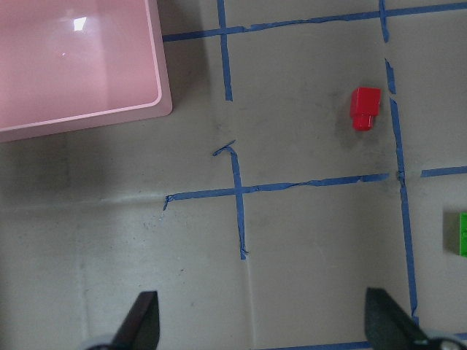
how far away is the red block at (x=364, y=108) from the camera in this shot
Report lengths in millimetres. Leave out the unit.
464

